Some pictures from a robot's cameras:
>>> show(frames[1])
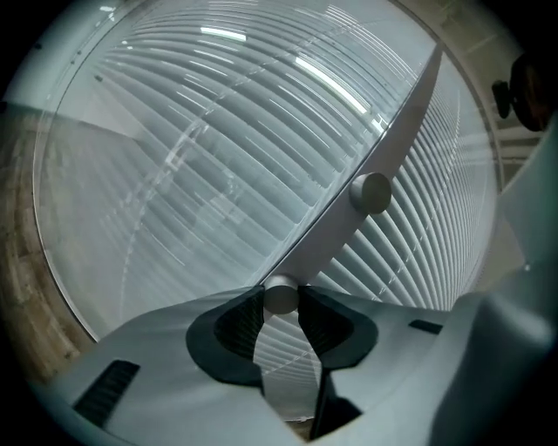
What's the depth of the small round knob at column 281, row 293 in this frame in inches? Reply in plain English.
I'd estimate 4 inches.
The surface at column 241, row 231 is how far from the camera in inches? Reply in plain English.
About 5 inches from the camera.
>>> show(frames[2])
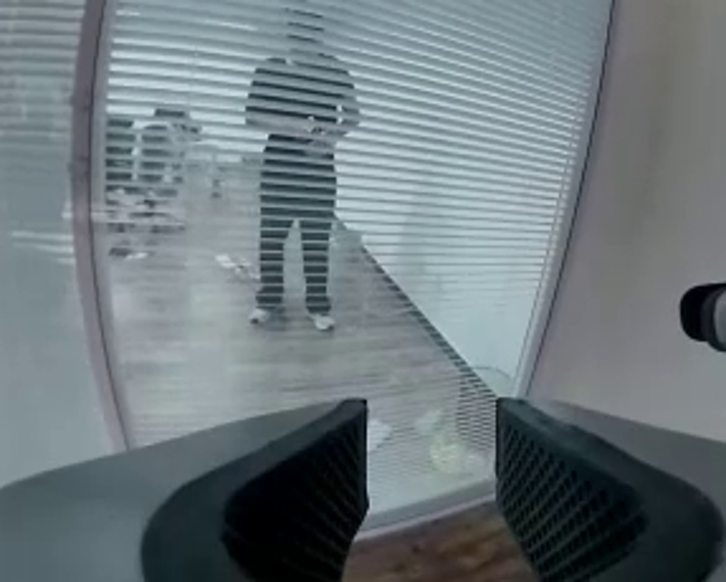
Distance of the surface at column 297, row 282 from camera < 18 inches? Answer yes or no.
No
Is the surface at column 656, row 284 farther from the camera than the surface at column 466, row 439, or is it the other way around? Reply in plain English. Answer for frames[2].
The surface at column 466, row 439 is farther.
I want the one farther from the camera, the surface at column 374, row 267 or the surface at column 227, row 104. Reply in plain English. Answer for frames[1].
The surface at column 374, row 267 lies farther out.
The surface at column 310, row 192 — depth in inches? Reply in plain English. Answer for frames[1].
I'd estimate 5 inches.
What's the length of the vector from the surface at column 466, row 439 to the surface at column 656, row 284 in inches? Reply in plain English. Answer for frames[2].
roughly 29 inches
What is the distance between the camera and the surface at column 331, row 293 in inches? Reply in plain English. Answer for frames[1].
About 3 inches from the camera.
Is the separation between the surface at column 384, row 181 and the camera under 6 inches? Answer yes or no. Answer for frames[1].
Yes
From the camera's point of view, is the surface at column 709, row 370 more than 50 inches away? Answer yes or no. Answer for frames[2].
No
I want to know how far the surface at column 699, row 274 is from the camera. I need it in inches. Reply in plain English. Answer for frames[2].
About 29 inches.
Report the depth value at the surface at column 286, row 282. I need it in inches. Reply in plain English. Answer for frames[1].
Estimated at 4 inches.
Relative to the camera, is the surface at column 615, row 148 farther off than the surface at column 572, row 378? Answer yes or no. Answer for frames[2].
No
